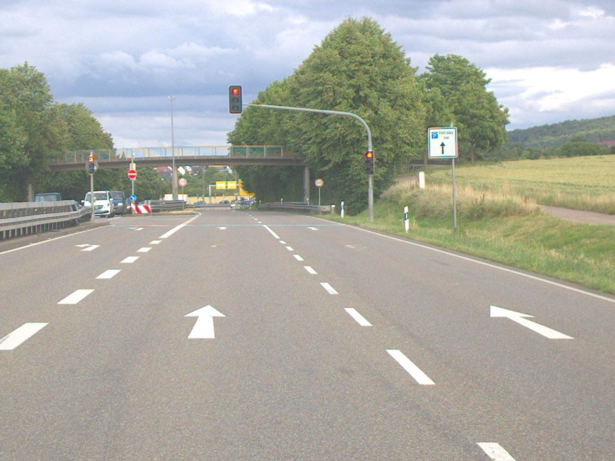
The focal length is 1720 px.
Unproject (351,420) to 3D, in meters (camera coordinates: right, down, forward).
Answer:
(0.28, 1.22, 11.22)

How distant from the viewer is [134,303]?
22.4 meters

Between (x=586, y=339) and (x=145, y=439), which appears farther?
(x=586, y=339)

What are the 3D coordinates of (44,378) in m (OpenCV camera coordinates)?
(-2.07, 1.16, 13.49)

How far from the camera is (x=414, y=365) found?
1478 centimetres

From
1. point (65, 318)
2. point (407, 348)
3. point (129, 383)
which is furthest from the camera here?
point (65, 318)

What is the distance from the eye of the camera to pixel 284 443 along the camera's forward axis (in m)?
10.3

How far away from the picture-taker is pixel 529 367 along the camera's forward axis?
48.8ft

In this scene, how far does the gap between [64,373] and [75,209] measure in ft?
167

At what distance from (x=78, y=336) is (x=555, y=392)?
588 centimetres

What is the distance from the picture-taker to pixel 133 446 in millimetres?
9981

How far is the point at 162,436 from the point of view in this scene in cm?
1047

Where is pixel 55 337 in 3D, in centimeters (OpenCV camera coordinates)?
(-254, 106, 1725)

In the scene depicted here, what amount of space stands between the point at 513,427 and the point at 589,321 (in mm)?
9021

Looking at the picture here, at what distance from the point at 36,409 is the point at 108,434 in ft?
4.38

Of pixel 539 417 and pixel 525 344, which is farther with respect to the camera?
pixel 525 344

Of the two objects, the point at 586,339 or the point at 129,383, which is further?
the point at 586,339

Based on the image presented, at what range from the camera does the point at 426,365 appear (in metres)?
14.8

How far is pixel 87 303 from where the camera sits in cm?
2236

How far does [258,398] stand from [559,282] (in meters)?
16.3

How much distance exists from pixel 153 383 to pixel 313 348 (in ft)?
11.0

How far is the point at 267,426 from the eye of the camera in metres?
10.8

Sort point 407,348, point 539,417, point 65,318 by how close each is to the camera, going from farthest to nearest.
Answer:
point 65,318, point 407,348, point 539,417
